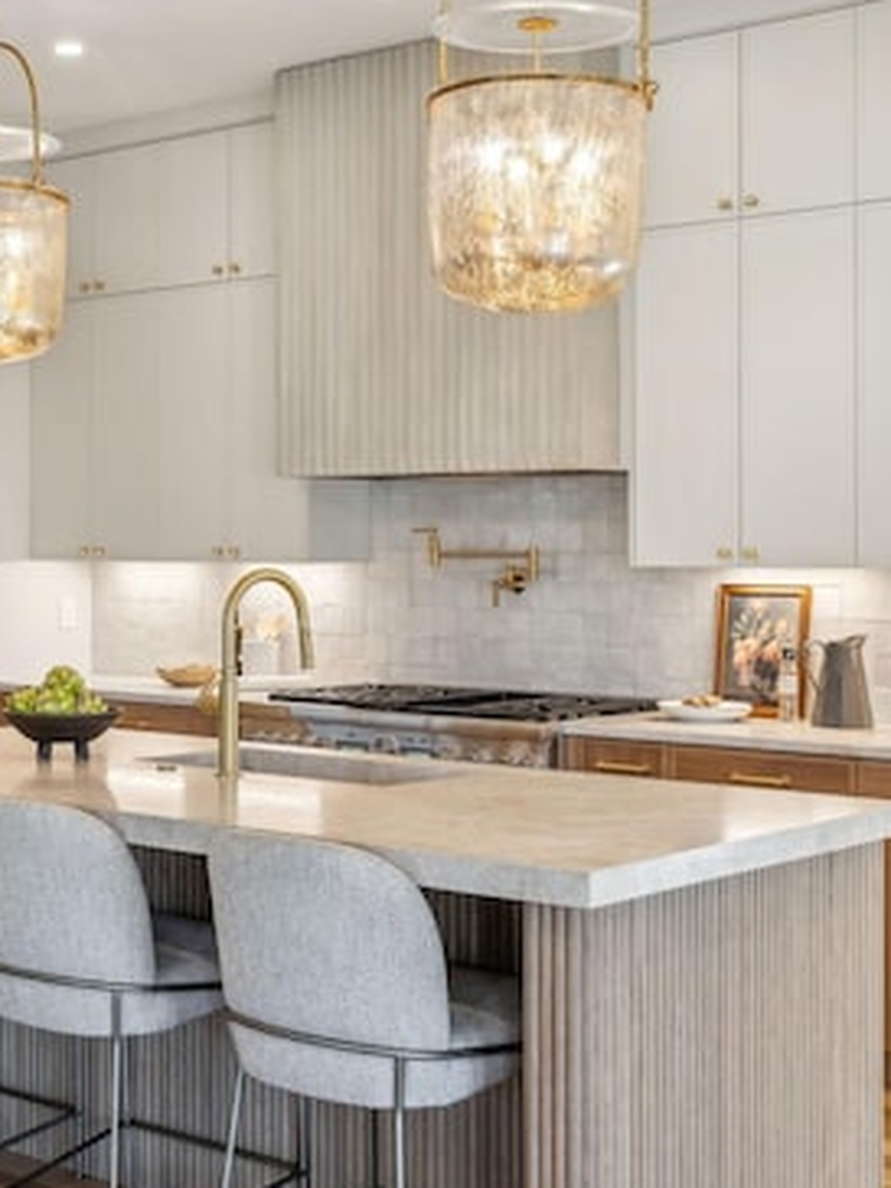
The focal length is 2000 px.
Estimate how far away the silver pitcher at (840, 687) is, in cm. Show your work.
Edge pixels: (842, 636), (842, 730)
Actual size ≈ 24.9 cm
Size in pixels = 730 - 636 = 94 px
Distance from the camera = focal length × actual size / size in pixels = 2000 × 24.9 / 94 = 529.8 cm
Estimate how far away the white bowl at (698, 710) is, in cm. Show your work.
Edge pixels: (657, 708), (751, 712)
Actual size ≈ 25.8 cm
Size in pixels = √((751 - 657)² + (712 - 708)²) = 94 px
Distance from the camera = focal length × actual size / size in pixels = 2000 × 25.8 / 94 = 548.9 cm
